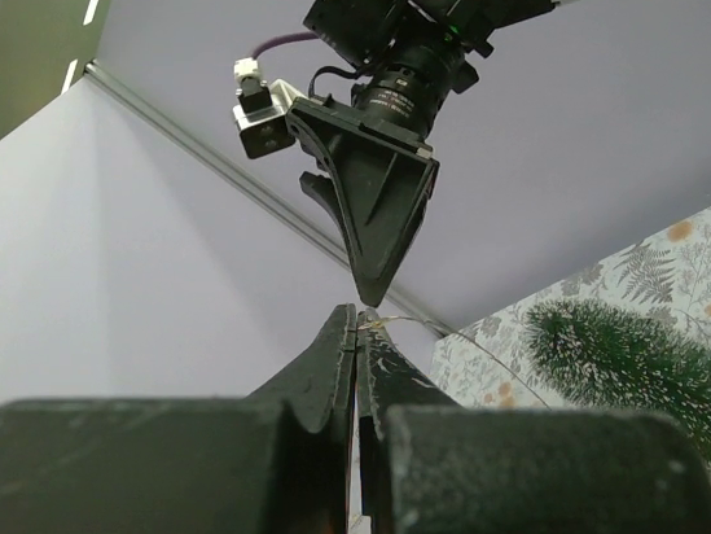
**What's the camera depth reading for the point at (161, 132)?**
I'd say 100.1 centimetres.

**How far does the camera sit from the point at (92, 467)?**
Depth: 3.1 centimetres.

**How do the point at (536, 179) and the point at (429, 8) compare, which is closer to the camera?**
Looks like the point at (429, 8).

**distance from camera to the point at (69, 417)?**
I'd say 3.4 centimetres.

